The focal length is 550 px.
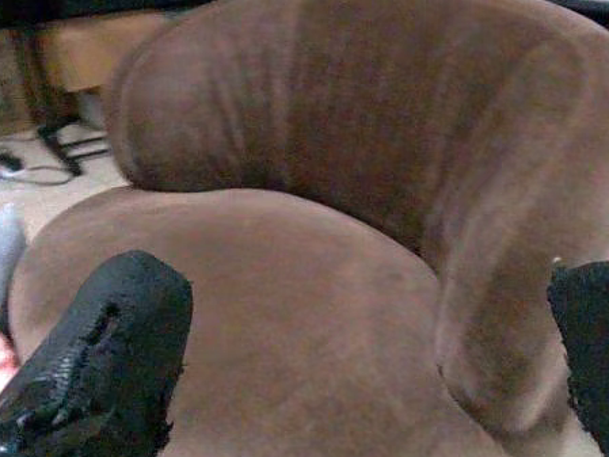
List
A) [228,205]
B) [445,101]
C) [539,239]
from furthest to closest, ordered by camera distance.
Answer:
[228,205], [445,101], [539,239]

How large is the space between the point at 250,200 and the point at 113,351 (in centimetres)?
87.0

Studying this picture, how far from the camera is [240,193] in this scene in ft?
3.212

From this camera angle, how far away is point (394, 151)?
0.816m

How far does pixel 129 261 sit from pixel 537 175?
495mm

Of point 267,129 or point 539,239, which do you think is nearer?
point 539,239

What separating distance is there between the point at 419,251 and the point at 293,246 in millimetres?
187

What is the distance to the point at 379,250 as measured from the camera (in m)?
0.809

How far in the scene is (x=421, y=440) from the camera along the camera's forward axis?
531 millimetres

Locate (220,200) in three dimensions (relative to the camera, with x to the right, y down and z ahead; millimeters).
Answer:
(-141, -48, 934)

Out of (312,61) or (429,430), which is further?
(312,61)

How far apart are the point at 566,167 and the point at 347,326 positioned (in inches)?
11.55

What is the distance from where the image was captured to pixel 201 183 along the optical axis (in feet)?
3.256

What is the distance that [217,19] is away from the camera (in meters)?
0.953

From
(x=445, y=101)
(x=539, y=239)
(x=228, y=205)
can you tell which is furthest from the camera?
(x=228, y=205)

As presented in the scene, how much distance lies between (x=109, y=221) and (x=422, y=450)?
21.94 inches

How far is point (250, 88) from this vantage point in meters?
0.951

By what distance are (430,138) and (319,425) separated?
425 mm

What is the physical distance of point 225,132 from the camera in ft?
3.172

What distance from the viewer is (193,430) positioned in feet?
1.740

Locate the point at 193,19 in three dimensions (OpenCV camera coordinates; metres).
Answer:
(-0.191, -0.361, 0.957)

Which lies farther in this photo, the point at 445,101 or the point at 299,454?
the point at 445,101

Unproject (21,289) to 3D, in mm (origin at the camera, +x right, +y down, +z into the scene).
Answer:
(-376, 81, 744)
